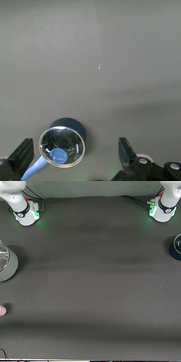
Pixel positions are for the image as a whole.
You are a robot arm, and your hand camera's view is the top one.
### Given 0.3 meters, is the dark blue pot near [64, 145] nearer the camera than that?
No

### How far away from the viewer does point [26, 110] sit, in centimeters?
58.6

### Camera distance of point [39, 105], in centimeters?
57.8

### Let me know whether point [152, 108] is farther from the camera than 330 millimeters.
Yes

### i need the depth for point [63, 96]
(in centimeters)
56.2

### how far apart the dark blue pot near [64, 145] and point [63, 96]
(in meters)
0.181

